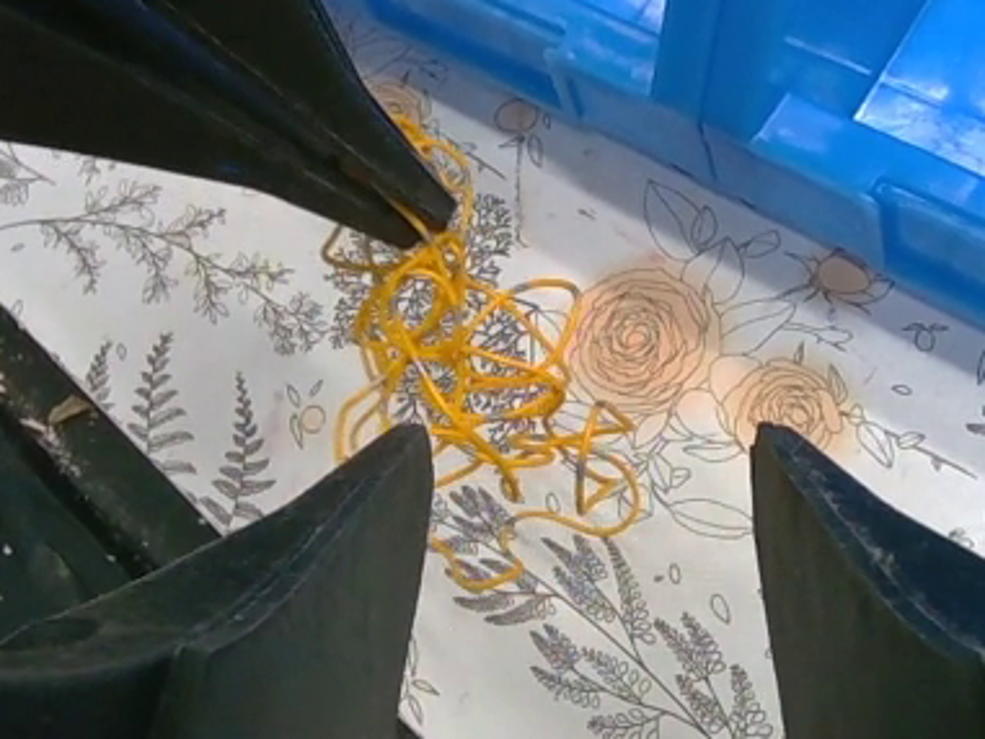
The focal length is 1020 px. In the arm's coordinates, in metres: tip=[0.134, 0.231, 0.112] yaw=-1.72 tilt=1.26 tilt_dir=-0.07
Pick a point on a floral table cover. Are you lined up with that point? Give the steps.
Floral table cover: at (601, 696)
Spot straight below the gripper: (693, 553)
Offset right in the image ~ -0.023 m
Offset up in the image ~ -0.032 m
Image right, in the arm's axes = (cos(yaw), sin(yaw)) = (cos(-1.72), sin(-1.72)) = (-0.149, -0.989)
Image up, in the arm's axes = (-sin(yaw), cos(yaw)) = (0.989, -0.149)
Move = offset right * image right + offset up * image up = -0.023 * (-0.149, -0.989) + (-0.032) * (0.989, -0.149) = (-0.028, 0.028) m
New position = tip + move = (0.134, 0.231) + (-0.028, 0.028) = (0.106, 0.259) m
Distance to move = sqrt((-0.028)**2 + 0.028**2) = 0.040 m
Lined up (within 0.02 m)? 0.040 >= 0.02, so no
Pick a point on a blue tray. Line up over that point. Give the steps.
Blue tray: at (869, 32)
Spot straight below the gripper: (693, 553)
Offset right in the image ~ 0.050 m
Offset up in the image ~ 0.115 m
Image right, in the arm's axes = (cos(yaw), sin(yaw)) = (cos(-1.72), sin(-1.72)) = (-0.149, -0.989)
Image up, in the arm's axes = (-sin(yaw), cos(yaw)) = (0.989, -0.149)
Move = offset right * image right + offset up * image up = 0.050 * (-0.149, -0.989) + 0.115 * (0.989, -0.149) = (0.106, -0.067) m
New position = tip + move = (0.134, 0.231) + (0.106, -0.067) = (0.240, 0.164) m
Distance to move = sqrt(0.106**2 + (-0.067)**2) = 0.125 m
Already lined up (within 0.02 m)? 0.125 >= 0.02, so no
